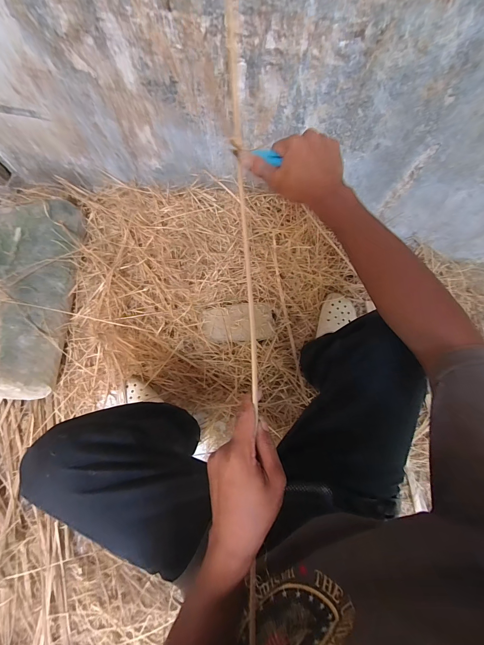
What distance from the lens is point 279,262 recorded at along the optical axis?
83.7 centimetres

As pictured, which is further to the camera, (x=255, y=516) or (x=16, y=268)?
(x=16, y=268)

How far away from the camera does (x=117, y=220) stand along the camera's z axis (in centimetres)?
97.5

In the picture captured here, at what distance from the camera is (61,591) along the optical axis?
28.53 inches

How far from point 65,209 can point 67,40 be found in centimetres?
44.2

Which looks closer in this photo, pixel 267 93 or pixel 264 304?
pixel 267 93

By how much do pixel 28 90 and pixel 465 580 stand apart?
113.2cm

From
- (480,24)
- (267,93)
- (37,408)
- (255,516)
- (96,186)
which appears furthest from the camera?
(96,186)

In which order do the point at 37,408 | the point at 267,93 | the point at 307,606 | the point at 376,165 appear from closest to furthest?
the point at 307,606
the point at 267,93
the point at 376,165
the point at 37,408

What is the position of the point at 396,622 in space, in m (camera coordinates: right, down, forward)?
(0.131, 0.254, 0.246)

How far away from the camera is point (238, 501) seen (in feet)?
0.91

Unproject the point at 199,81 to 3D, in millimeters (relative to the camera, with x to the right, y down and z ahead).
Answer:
(-89, -502, 607)

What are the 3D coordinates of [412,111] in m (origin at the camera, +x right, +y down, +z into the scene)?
(0.333, -0.411, 0.568)

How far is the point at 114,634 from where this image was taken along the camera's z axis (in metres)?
0.70

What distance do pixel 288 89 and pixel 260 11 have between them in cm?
12.6

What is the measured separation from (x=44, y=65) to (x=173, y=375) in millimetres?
778

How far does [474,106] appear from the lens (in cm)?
53.7

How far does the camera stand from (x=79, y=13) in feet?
1.74

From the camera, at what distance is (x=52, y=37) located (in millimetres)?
575

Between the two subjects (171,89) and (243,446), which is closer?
(243,446)

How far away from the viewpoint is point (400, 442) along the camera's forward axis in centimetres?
47.3

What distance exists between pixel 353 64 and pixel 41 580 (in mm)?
1350

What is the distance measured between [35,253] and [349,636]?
104.5 cm
